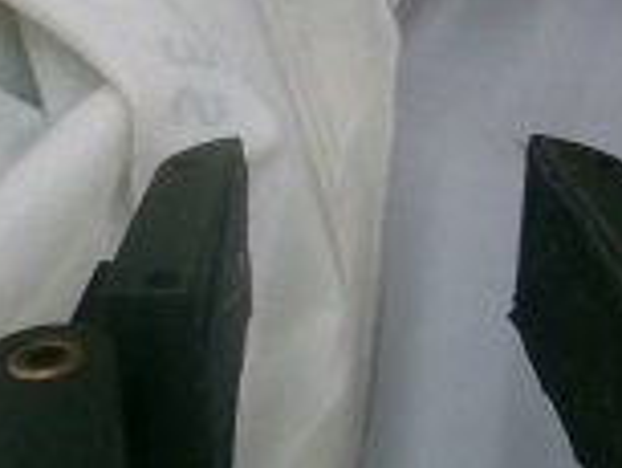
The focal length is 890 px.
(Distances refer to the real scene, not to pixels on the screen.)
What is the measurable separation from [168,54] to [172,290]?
78 mm

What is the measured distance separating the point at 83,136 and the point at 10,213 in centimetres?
1.6

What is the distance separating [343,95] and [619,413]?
0.286 ft

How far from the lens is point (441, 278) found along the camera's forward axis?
0.187 m

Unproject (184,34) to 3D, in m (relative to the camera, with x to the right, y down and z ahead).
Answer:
(-0.021, -0.034, 0.147)

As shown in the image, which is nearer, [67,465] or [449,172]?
[67,465]

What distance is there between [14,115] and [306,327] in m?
0.071

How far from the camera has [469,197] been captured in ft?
0.653

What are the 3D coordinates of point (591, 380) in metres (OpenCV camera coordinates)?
(0.028, 0.014, 0.089)

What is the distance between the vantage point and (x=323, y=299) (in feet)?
0.413

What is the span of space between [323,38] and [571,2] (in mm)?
107

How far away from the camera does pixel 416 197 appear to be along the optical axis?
196 mm

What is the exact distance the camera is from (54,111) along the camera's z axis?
0.153 metres

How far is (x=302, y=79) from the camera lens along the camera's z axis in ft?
0.530

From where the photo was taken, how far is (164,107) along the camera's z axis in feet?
0.454

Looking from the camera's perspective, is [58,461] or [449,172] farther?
[449,172]

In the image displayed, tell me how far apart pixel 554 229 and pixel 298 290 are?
0.042 m

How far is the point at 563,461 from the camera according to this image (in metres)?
0.171

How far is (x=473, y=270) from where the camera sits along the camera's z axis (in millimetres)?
189

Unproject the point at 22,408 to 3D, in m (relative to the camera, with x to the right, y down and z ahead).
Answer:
(-0.021, 0.012, 0.064)
